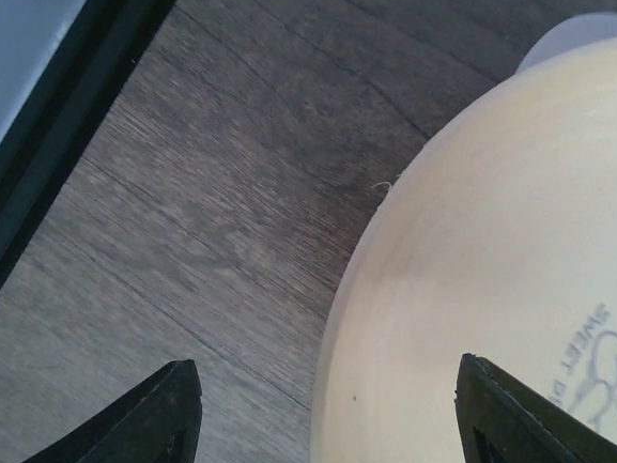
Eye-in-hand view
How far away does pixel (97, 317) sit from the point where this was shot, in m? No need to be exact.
0.17 m
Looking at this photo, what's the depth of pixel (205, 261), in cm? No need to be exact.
17 cm
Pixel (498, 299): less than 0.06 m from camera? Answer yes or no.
no
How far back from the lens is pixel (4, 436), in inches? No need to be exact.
7 in
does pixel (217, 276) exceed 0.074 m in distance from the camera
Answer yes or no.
yes
